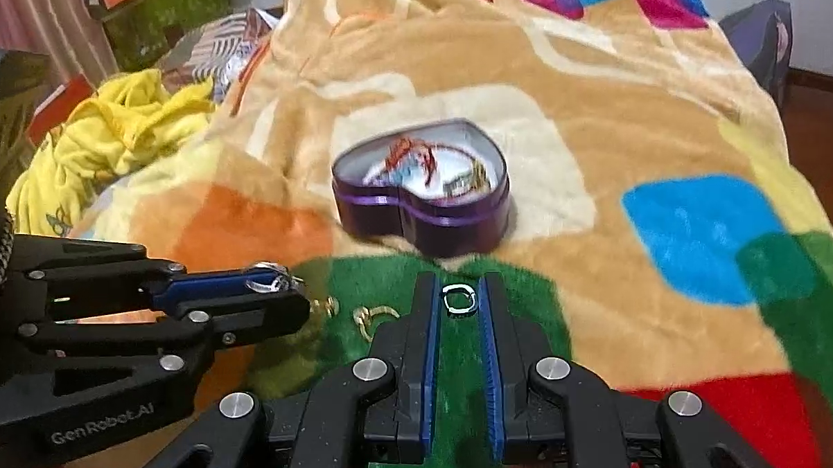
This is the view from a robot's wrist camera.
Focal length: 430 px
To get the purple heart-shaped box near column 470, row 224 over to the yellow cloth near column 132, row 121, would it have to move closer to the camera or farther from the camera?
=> Farther
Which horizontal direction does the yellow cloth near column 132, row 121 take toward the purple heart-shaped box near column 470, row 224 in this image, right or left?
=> Right
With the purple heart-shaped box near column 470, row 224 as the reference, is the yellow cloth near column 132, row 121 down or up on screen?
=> Up
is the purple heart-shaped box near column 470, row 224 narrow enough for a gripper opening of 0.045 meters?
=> Nope
